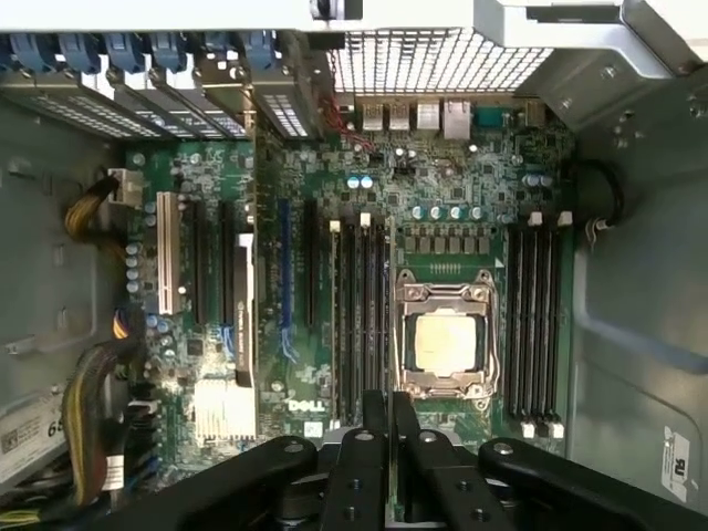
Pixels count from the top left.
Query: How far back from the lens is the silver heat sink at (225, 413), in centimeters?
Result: 31.4 centimeters
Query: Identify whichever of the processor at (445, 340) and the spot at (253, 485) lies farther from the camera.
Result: the processor at (445, 340)
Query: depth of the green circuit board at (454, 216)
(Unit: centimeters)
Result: 30.1 centimeters
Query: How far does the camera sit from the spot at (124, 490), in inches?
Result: 11.2 inches
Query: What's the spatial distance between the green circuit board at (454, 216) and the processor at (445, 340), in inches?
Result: 3.4 inches
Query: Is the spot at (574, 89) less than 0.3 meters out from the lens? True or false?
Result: true
